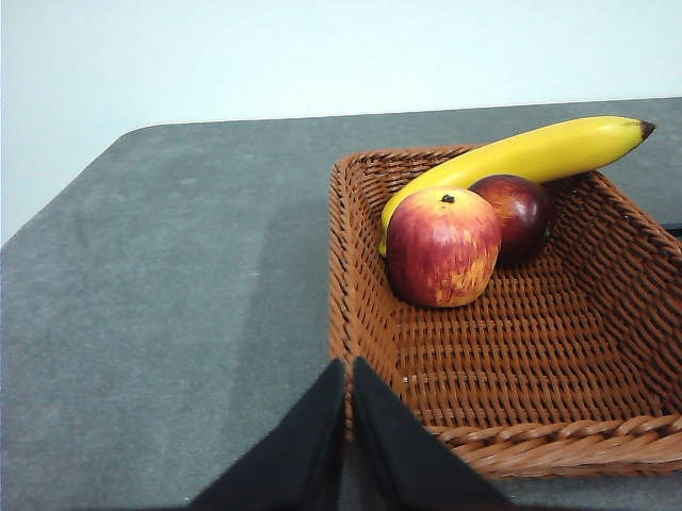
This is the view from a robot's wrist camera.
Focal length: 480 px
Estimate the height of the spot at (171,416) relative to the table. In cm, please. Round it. around 0 cm
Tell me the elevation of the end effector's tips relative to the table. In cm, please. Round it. around 12 cm
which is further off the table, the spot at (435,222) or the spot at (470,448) the spot at (435,222)
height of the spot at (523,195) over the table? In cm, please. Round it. around 6 cm
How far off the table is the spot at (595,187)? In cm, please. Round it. around 6 cm
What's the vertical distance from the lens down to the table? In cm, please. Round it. around 21 cm
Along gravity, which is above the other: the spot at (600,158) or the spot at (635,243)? the spot at (600,158)
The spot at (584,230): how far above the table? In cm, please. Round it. around 4 cm
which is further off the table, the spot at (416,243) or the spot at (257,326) the spot at (416,243)
